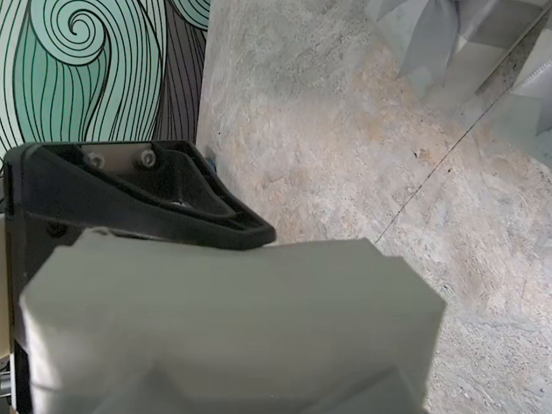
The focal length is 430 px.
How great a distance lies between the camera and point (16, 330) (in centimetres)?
14.8

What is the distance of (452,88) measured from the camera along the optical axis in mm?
220

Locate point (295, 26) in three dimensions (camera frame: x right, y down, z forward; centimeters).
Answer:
(1.6, -15.6, 39.5)

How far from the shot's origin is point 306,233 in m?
0.392

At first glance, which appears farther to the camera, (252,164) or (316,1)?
(252,164)

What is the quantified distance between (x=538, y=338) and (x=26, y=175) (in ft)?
0.755

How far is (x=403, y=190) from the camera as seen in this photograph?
11.41 inches

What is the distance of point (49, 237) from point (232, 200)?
6.3 centimetres

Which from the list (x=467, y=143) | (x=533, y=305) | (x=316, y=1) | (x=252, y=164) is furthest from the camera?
(x=252, y=164)

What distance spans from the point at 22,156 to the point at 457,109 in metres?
0.221

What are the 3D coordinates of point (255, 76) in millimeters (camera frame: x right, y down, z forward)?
(-24, -136, 470)

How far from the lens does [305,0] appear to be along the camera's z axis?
37.6cm

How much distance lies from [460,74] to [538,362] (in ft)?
0.428

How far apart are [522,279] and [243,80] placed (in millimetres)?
360

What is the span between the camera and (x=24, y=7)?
0.550 m

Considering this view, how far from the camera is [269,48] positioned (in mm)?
441

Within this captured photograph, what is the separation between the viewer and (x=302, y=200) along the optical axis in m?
0.398

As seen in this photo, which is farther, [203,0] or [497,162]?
[203,0]

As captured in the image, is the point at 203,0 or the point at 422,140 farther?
the point at 203,0

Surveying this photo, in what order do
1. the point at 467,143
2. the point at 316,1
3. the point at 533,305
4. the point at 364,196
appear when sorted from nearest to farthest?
the point at 533,305 → the point at 467,143 → the point at 364,196 → the point at 316,1

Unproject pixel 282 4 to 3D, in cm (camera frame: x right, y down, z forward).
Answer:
(0.5, -18.3, 41.0)

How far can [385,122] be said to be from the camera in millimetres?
299
